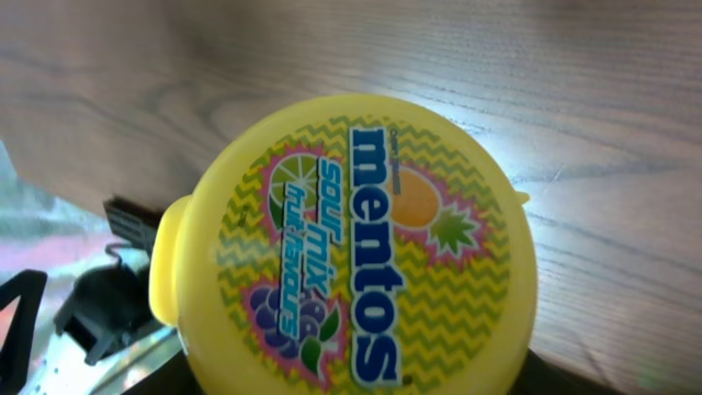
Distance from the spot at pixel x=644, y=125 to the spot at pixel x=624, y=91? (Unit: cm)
Just about 2.4 cm.

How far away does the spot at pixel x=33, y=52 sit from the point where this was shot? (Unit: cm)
About 50.1 cm.

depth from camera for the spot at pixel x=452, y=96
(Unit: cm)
The camera is 25.6 cm from the spot at pixel x=452, y=96.

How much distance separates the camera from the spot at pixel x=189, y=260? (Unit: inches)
Depth: 2.6 in.

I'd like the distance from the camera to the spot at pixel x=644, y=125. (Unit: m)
I'd say 0.211 m.

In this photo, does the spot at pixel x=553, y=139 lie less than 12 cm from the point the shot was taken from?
nope

